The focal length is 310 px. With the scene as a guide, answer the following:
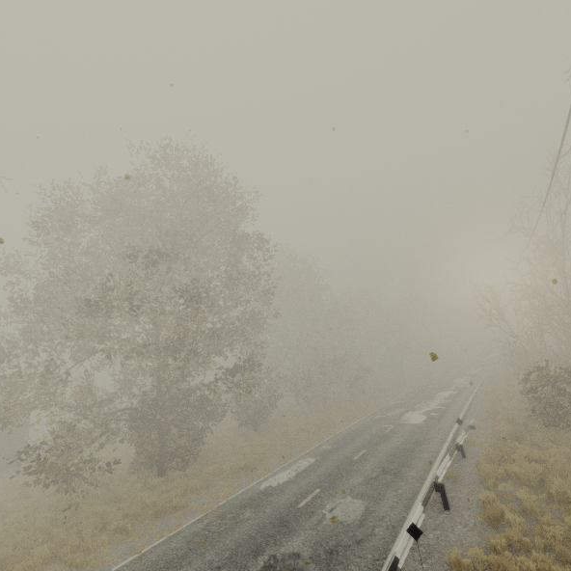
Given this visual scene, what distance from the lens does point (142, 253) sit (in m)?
12.0

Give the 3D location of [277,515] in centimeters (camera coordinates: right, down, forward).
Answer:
(-28, 767, 1050)

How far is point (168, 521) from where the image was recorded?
1207 cm

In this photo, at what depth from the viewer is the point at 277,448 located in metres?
20.4

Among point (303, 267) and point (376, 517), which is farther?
point (303, 267)

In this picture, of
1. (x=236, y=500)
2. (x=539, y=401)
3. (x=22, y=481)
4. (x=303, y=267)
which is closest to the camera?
(x=236, y=500)

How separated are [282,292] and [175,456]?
21249 mm

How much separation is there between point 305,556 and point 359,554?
4.50 ft

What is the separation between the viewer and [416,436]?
56.8 feet

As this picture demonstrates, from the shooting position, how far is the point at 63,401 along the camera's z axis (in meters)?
16.1

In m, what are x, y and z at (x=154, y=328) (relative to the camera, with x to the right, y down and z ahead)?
(-7.98, 2.61, 18.83)

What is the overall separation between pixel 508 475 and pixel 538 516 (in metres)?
4.10

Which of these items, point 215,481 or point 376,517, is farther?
point 215,481

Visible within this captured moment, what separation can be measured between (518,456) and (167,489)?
15.7 m

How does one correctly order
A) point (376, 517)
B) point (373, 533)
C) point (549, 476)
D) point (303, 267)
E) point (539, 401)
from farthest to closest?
point (303, 267) → point (539, 401) → point (549, 476) → point (376, 517) → point (373, 533)

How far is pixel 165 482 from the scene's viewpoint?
638 inches

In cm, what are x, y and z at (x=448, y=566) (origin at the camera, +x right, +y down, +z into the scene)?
(378, 650, 734)

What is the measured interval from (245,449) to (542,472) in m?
15.2

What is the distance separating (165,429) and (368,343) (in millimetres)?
33669

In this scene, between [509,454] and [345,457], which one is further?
[345,457]

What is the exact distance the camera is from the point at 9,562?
10280mm
